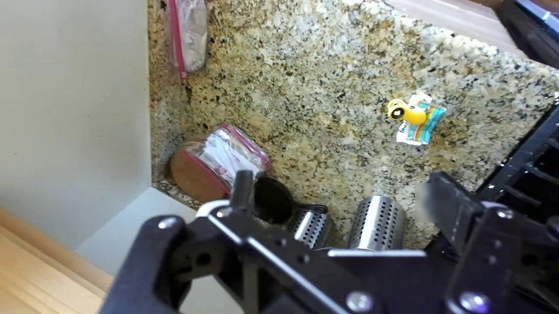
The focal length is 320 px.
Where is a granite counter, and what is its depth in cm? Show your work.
Location: (314, 65)
Edges: (150, 124), (533, 124)
Apparent span = 533 - 150 = 383 px
Real span ≈ 82.9 cm
Distance = focal length · real span / apparent span = 320 · 82.9 / 383 = 69.3 cm
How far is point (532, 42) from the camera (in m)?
0.65
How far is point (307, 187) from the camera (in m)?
0.86
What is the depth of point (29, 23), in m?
0.47
